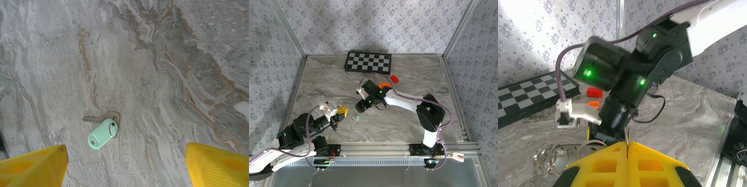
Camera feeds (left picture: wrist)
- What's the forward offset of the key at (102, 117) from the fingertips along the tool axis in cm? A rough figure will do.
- around 9cm
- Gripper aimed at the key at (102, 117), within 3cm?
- no
